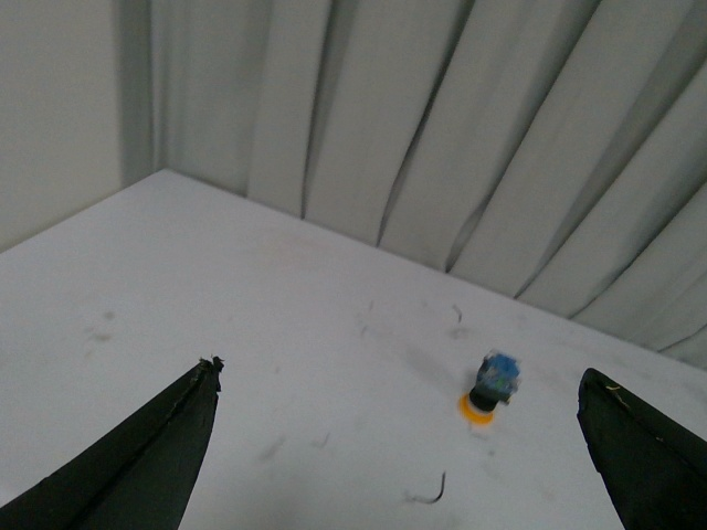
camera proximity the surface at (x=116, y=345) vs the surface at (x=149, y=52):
surface at (x=116, y=345)
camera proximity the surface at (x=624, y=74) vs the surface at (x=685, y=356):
surface at (x=624, y=74)
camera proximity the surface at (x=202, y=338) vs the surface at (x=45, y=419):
surface at (x=45, y=419)
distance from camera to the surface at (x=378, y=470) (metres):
0.391
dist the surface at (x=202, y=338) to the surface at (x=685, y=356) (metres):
0.685
